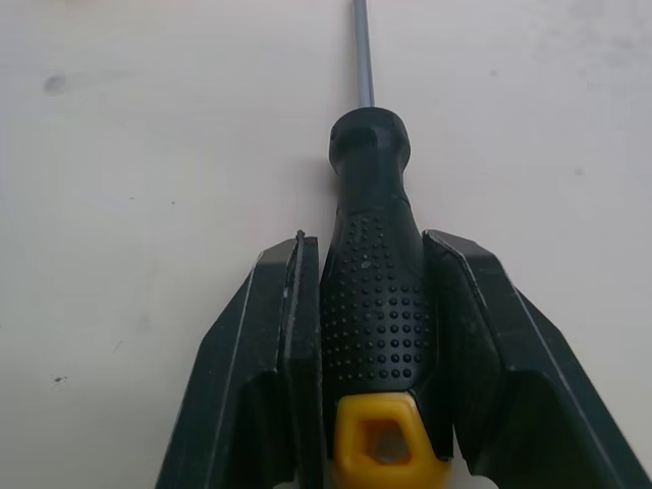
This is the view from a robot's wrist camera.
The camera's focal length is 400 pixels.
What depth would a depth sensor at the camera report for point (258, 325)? 0.061 m
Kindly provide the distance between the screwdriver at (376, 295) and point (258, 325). 0.024 m
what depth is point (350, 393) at 0.069 m
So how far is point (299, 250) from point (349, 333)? 0.018 m
